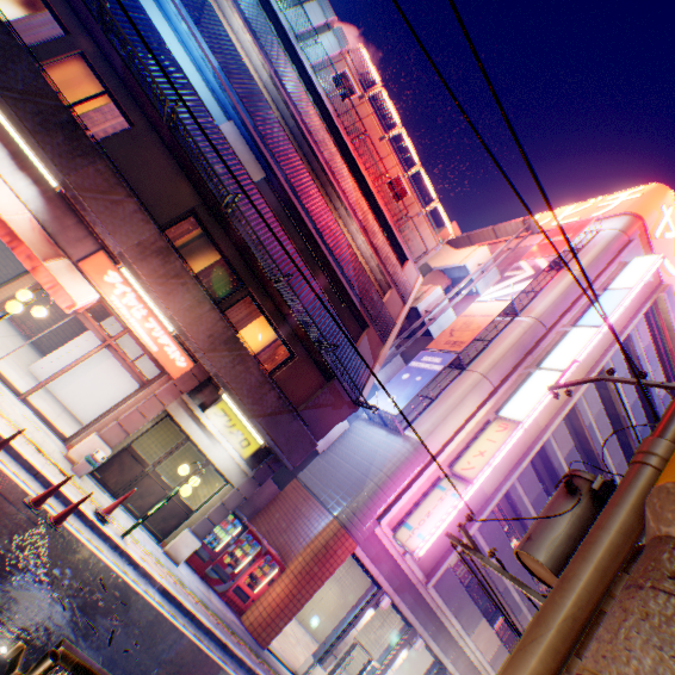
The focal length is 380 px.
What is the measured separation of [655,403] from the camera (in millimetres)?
23859

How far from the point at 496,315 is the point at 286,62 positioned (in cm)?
1530

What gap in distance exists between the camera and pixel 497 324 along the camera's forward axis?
20.3m

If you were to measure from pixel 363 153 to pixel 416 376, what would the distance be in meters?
12.6

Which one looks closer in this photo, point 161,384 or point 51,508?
point 51,508

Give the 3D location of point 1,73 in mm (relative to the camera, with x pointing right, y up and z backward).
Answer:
(-7593, 5986, -8804)

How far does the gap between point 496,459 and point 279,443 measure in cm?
894

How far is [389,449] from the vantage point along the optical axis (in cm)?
1644

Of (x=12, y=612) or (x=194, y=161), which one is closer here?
(x=12, y=612)

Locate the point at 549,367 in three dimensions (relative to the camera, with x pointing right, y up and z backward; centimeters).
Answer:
(1003, -144, -1783)

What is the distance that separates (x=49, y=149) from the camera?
923 cm

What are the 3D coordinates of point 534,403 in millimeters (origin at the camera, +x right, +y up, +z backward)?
(8598, -2875, -16407)

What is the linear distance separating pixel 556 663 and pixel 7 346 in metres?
16.0

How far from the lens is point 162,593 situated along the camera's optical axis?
9945 mm

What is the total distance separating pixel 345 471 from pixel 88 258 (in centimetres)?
1247

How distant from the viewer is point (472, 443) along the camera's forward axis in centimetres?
1648

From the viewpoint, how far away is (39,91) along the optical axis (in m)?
9.12

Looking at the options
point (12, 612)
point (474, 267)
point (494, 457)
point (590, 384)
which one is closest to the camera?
point (12, 612)

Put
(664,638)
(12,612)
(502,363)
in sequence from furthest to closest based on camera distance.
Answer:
(502,363), (12,612), (664,638)

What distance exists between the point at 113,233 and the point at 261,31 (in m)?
12.0

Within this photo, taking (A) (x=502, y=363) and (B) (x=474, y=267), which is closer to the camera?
(A) (x=502, y=363)

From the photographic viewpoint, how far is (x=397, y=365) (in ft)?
69.4

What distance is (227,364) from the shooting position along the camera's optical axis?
36.9 feet
